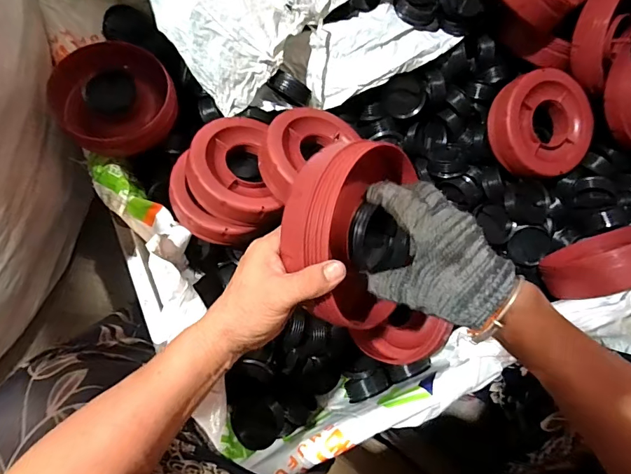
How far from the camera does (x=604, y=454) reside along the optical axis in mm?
273

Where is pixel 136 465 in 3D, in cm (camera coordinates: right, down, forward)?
(-12.6, 16.3, 30.2)

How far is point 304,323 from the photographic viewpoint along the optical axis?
62.6 cm

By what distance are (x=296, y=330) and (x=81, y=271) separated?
48.7cm

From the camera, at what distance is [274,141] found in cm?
55.2

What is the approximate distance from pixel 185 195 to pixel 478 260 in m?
0.429

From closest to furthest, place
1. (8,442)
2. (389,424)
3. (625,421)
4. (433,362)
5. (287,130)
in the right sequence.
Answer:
(625,421)
(8,442)
(389,424)
(287,130)
(433,362)

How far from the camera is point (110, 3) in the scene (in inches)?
27.87

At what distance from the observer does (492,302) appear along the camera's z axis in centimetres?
29.1

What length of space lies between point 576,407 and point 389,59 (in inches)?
20.93

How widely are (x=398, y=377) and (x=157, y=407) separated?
0.407 metres

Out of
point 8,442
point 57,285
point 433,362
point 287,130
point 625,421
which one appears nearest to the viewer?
point 625,421

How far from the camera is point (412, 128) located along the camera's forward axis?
706 mm

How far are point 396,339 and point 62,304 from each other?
2.142 ft

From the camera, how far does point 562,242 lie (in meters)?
0.646

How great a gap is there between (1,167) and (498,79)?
0.742 meters

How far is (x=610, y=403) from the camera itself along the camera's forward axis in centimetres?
26.2

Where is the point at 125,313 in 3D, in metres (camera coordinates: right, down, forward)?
(-0.255, 0.104, 0.575)

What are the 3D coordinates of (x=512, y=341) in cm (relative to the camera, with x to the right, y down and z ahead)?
(14.4, 7.6, 28.9)

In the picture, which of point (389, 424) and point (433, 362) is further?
point (433, 362)

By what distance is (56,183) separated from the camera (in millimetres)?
668

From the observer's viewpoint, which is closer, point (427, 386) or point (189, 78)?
point (427, 386)

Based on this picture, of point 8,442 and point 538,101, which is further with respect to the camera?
point 538,101
